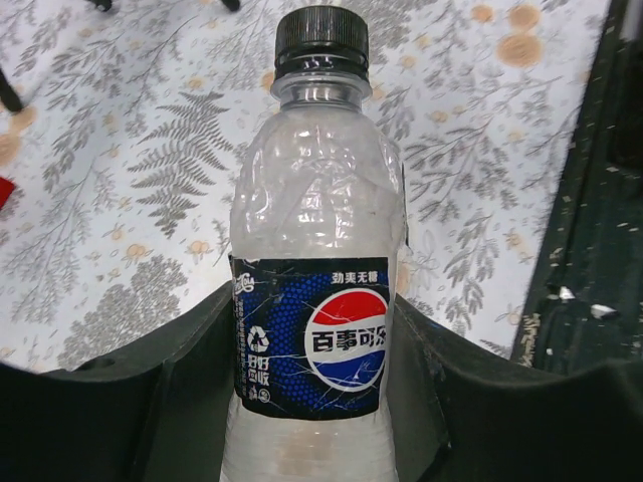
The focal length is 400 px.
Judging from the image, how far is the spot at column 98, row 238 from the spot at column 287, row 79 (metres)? 0.314 m
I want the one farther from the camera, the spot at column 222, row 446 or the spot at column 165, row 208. The spot at column 165, row 208
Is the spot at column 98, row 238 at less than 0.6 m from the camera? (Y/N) Y
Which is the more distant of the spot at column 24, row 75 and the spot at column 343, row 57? The spot at column 24, row 75
